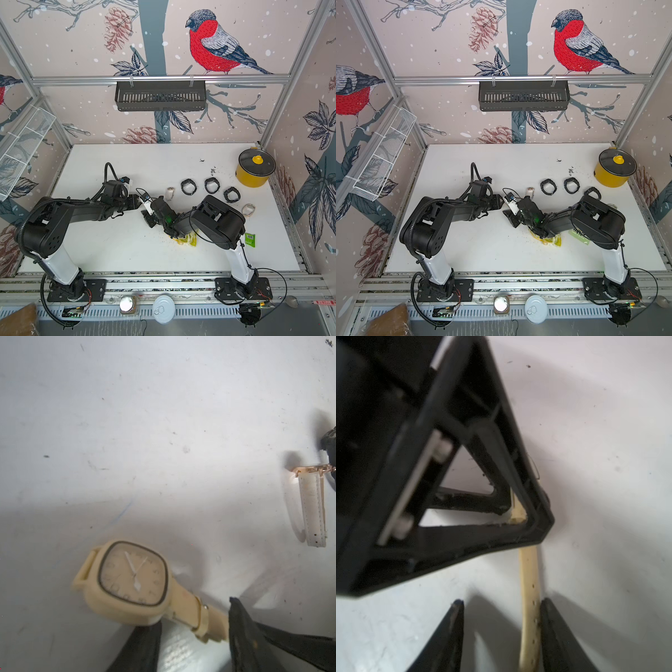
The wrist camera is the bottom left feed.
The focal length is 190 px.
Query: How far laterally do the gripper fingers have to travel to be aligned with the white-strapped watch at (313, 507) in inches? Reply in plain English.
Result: 3.9 inches right to line up with the white-strapped watch at (313, 507).
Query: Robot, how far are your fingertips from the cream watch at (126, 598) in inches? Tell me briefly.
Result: My estimate: 1.5 inches.
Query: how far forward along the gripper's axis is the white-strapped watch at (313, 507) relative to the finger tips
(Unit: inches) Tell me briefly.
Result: 2.9 inches in the pointing direction.
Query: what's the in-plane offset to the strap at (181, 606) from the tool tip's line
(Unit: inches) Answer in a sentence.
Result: The move is 0.2 inches left and 0.2 inches up.
